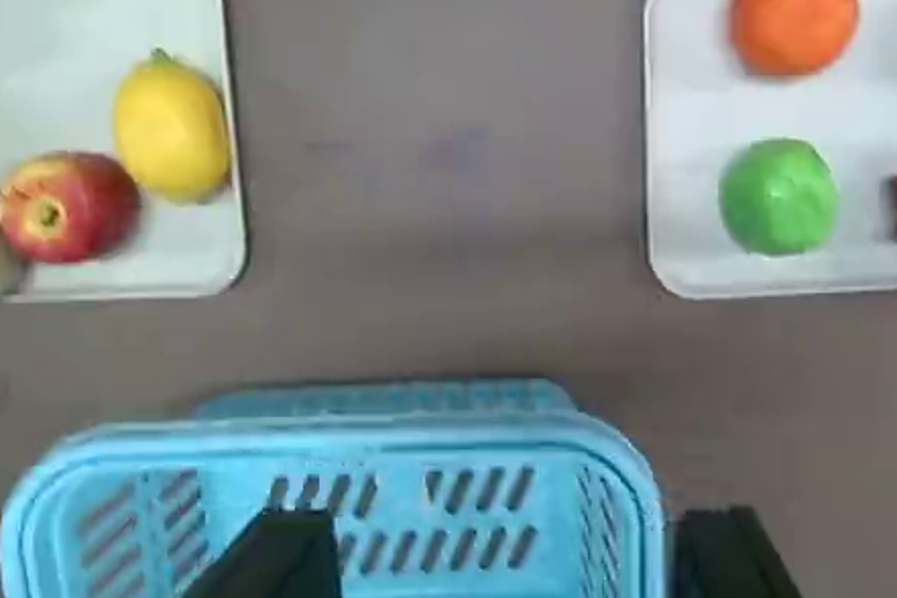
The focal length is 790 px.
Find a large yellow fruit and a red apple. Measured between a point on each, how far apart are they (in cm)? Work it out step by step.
Large yellow fruit: at (169, 116), depth ≈ 45.6 cm
Red apple: at (70, 204), depth ≈ 46.6 cm
Offset in the image plane ≈ 8.2 cm
Depth offset = 46.6 − 45.6 = 1.0 cm
Total distance = √(offset in the image plane² + depth offset²) = √(8.2² + 1.0²) = 8.3 cm
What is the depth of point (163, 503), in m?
0.488
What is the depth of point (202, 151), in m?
0.469
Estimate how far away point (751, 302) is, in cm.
55.4
